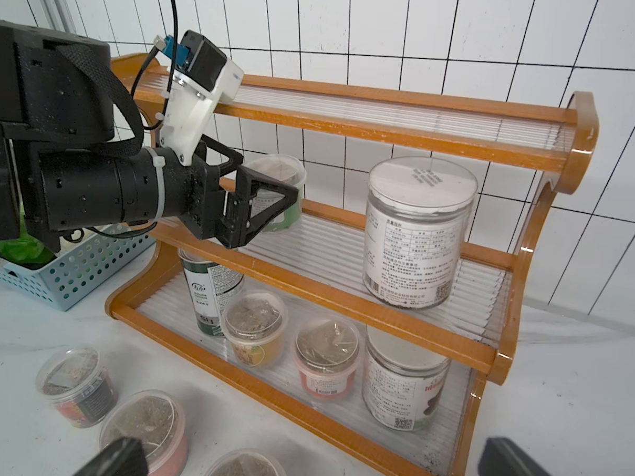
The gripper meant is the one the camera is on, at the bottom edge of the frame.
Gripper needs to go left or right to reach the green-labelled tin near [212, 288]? I'd say left.
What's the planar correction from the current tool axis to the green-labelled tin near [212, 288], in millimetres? It's 125mm left and 140mm down.
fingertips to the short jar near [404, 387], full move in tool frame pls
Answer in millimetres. You'd move 85mm right, 165mm down and 184mm forward.
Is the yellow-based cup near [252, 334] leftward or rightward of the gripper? Pretty sure it's left.
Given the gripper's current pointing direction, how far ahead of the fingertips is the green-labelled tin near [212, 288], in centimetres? 30.8cm along the approach axis.
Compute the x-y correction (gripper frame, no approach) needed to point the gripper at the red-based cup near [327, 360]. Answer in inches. Move the gripper 0.5in right and 6.7in down.
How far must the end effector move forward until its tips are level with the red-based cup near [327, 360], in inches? Approximately 8.8in.
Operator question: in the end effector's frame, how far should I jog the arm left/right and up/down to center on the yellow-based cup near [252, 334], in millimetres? The gripper should go 71mm left and 170mm down.
